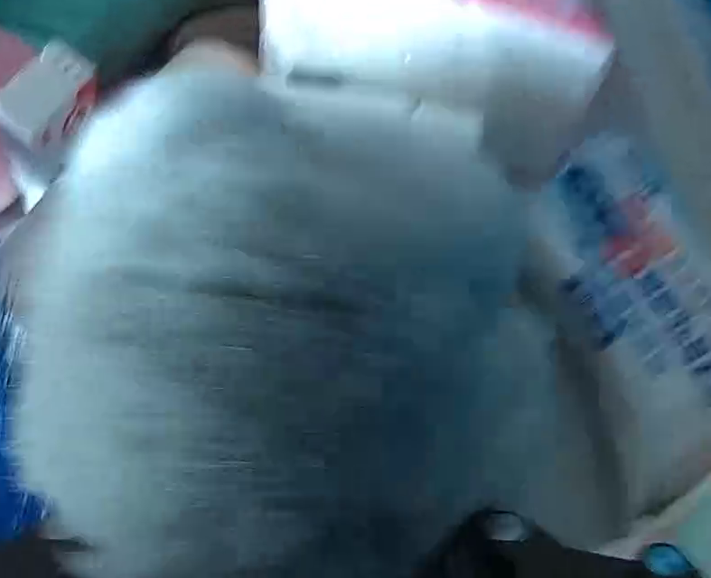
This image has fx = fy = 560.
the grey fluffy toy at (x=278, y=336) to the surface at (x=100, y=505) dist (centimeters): 3.7
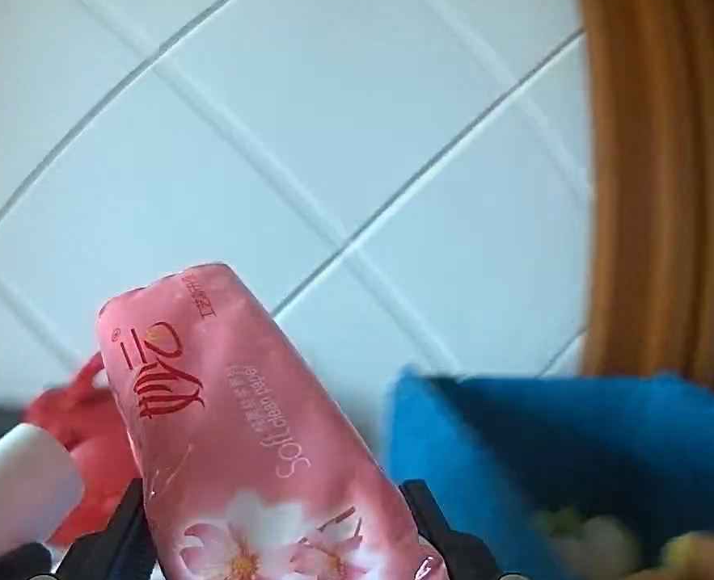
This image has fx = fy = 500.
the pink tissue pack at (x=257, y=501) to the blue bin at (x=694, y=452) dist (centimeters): 65.1
